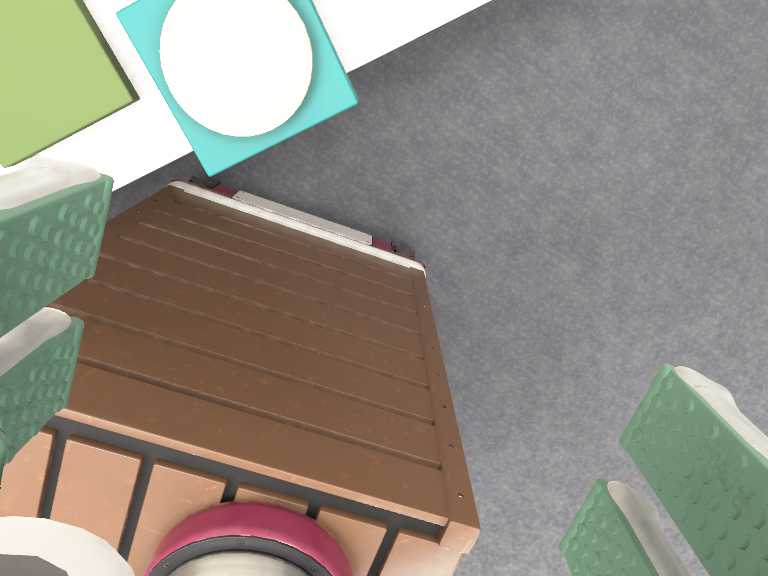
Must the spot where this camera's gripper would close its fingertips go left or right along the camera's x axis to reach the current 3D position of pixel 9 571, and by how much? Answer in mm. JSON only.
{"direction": "left", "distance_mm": 17}

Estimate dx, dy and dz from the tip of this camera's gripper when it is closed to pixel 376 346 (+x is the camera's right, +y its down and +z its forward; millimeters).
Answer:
(-5, 56, 673)

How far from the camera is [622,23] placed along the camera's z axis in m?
1.184

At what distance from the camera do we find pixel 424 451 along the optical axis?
613 millimetres

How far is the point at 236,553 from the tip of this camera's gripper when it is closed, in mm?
410

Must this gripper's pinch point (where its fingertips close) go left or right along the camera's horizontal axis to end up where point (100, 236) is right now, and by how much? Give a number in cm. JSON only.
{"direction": "left", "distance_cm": 4.8}

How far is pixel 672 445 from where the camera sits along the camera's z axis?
11.6 centimetres

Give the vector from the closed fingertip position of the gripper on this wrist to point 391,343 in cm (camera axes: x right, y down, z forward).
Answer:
(1.4, 5.5, 69.8)

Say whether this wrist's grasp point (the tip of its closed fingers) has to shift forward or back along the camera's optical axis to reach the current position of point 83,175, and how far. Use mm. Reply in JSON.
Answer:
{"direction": "back", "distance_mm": 23}

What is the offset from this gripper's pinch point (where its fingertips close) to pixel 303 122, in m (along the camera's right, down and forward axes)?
(-0.061, -0.154, 0.373)

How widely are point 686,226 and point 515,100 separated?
466mm

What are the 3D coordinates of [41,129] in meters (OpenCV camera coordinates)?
(-0.283, -0.131, 0.508)

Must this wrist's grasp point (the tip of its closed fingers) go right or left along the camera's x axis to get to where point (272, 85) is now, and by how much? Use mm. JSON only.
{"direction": "left", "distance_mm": 82}

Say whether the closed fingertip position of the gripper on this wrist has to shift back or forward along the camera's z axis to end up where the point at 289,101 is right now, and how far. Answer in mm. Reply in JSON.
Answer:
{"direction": "forward", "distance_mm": 352}

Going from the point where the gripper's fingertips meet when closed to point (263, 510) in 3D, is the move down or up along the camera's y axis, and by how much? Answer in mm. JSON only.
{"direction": "down", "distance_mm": 163}

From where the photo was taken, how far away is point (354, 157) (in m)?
1.267

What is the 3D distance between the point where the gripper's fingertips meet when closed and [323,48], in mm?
412

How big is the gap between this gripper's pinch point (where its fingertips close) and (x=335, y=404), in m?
0.520

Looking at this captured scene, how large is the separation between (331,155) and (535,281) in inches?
20.57

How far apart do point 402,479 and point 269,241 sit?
0.576 metres
